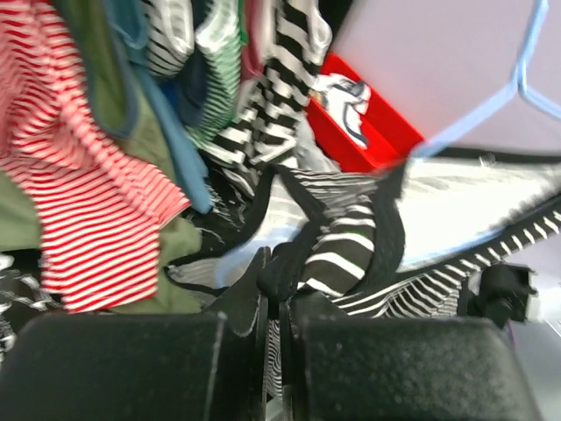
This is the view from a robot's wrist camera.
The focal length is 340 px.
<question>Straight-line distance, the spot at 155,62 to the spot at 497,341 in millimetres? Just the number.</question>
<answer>443</answer>
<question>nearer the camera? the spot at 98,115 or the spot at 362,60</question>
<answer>spot at 98,115</answer>
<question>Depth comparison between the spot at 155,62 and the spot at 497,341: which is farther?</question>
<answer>spot at 155,62</answer>
